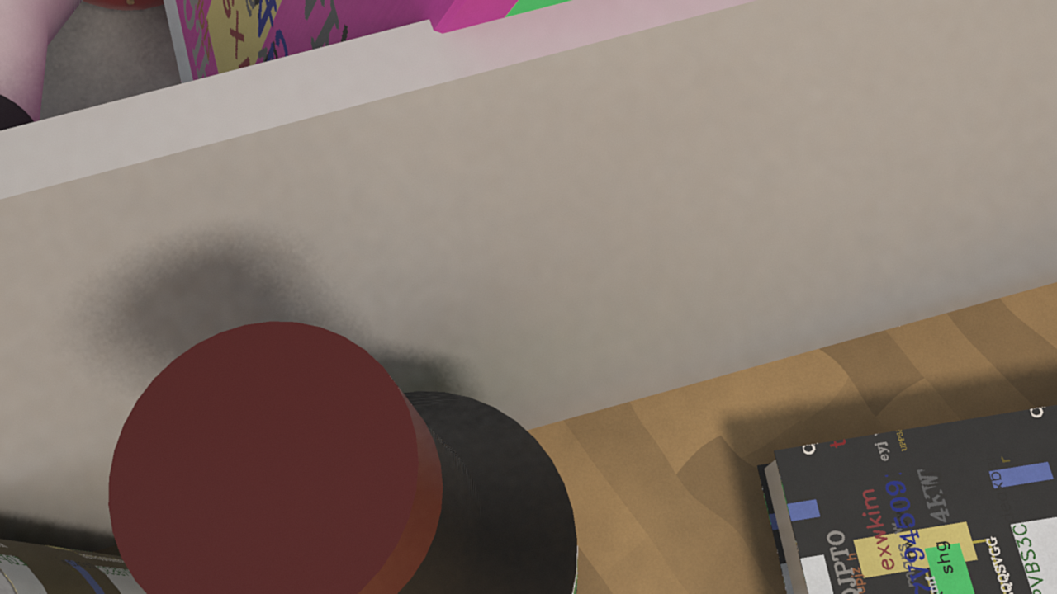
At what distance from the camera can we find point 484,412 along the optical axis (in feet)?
0.579

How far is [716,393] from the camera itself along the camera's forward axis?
32.4 centimetres

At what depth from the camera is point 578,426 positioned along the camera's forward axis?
32.3 centimetres

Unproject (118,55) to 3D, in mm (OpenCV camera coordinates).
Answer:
(-165, -97, 379)

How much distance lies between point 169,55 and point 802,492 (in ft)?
0.955

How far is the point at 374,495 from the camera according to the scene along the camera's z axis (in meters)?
0.088

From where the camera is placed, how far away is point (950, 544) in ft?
0.905

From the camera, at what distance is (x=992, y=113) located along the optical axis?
0.172m

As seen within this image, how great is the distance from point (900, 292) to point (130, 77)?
29.9cm

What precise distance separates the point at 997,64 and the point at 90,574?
246 millimetres

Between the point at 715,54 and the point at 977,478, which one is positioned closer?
the point at 715,54

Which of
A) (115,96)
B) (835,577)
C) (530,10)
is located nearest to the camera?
(530,10)

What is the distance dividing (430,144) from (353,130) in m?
0.012

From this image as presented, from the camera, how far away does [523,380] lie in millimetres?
260

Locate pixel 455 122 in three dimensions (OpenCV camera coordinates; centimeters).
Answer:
(-1.0, -2.3, 12.5)

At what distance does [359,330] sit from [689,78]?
0.089 metres

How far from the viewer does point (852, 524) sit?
0.916 ft

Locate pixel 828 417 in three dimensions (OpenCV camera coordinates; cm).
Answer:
(10.2, 4.1, 31.9)

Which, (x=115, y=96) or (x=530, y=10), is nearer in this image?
(x=530, y=10)

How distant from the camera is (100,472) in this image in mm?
232

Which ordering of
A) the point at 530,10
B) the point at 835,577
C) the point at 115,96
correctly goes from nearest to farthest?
the point at 530,10
the point at 835,577
the point at 115,96
